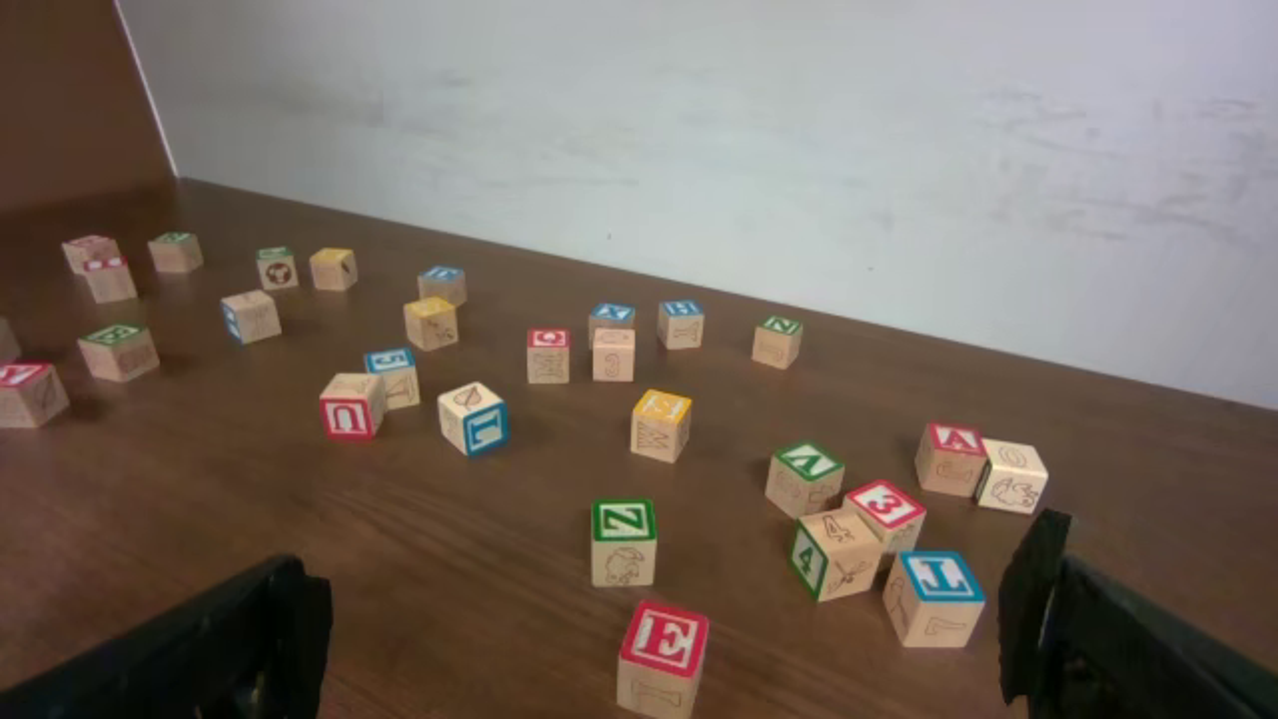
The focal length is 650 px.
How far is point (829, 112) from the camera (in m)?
0.550
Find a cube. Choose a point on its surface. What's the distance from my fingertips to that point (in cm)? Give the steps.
Where the fingertips would meet: at (632, 595), depth ≈ 9.5 cm
Cube: at (933, 598), depth ≈ 28.3 cm
Ahead = object depth − fingertip depth = 28.3 − 9.5 = 18.8 cm
Right of the fingertips ≈ 13.2 cm
Down from the fingertips ≈ 7.1 cm
Total distance = √(ahead² + right² + down²) = √(18.8² + 13.2² + 7.1²) = 24.0 cm
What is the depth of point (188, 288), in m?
0.604
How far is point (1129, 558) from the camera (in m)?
0.354
